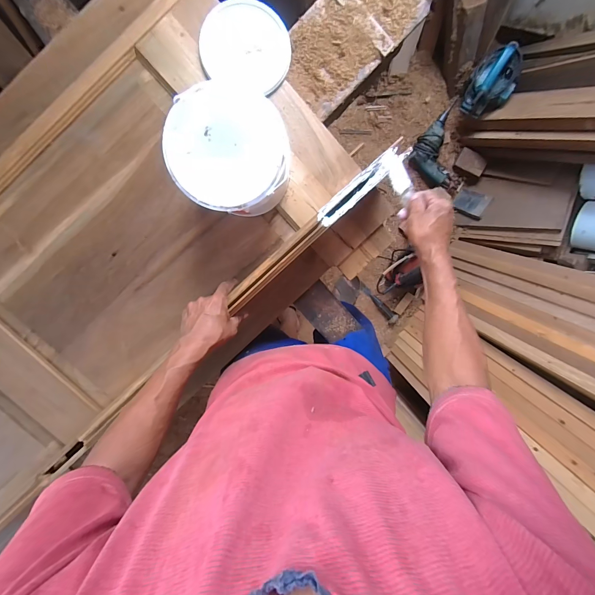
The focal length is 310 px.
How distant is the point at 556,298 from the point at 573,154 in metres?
0.482

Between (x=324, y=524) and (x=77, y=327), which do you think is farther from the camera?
(x=77, y=327)

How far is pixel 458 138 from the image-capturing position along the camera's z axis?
3.839 ft

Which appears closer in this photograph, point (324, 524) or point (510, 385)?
point (324, 524)

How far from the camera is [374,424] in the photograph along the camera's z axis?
0.348 m

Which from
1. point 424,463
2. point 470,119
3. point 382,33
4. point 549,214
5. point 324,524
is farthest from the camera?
point 470,119

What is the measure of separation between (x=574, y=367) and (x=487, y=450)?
0.744m

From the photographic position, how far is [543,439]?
77.4 centimetres

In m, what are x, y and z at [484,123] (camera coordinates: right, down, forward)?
(0.693, -0.642, 1.088)

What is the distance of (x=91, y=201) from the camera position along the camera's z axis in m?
0.644

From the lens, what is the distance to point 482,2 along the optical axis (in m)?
0.908

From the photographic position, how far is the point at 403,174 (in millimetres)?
530

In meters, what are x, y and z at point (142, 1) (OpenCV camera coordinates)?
(-0.297, -0.571, 0.587)

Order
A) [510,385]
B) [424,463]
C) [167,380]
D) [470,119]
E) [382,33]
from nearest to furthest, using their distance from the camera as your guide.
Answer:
[424,463] < [167,380] < [382,33] < [510,385] < [470,119]

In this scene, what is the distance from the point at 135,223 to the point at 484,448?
0.701 meters

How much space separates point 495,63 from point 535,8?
0.788 feet

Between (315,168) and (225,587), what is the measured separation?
2.098ft

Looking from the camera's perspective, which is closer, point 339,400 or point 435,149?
point 339,400

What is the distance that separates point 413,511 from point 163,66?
0.800 meters

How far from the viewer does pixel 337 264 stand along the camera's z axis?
2.233 ft

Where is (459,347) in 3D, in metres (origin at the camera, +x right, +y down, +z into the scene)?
(0.224, 0.069, 0.416)

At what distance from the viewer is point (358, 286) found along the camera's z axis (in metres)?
1.309

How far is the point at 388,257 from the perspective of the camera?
1.286m
